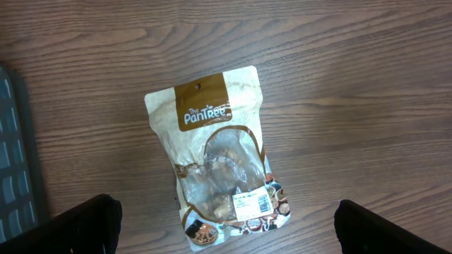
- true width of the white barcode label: 0.05 m
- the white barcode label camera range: 0.30 m
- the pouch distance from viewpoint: 0.30 m
